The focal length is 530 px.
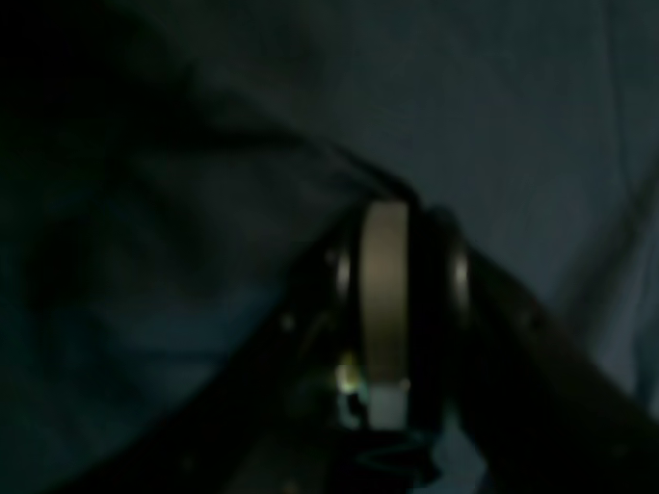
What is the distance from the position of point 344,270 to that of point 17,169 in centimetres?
6.8

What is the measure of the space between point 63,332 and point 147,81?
0.06 m

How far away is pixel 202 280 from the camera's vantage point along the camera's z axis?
0.434ft

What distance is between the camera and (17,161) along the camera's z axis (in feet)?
0.37

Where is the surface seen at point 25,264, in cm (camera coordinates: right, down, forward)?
(-6.1, 0.4, 11.9)

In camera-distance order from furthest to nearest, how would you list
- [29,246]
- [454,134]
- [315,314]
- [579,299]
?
[579,299] > [454,134] > [29,246] > [315,314]

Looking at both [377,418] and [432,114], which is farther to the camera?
[432,114]

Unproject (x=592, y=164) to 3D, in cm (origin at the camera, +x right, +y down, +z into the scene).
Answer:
(9.2, -2.9, 17.5)

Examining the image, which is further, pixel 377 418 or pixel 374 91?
pixel 374 91

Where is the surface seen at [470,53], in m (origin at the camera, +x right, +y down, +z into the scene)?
(0.040, -0.054, 0.146)

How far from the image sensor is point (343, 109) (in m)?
0.14

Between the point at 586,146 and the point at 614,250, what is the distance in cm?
4.6

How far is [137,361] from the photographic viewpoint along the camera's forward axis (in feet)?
0.43

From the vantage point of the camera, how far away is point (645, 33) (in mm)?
168

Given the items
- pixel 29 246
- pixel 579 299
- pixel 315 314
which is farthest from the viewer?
pixel 579 299

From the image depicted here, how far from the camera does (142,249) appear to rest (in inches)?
4.96

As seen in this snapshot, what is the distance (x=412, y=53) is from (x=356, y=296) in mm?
76

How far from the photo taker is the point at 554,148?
0.17m

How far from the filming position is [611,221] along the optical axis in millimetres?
186

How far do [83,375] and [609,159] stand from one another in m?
0.17

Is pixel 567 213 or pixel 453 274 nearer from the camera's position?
pixel 453 274

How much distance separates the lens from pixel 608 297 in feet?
0.64

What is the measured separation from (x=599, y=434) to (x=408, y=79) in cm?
10.8
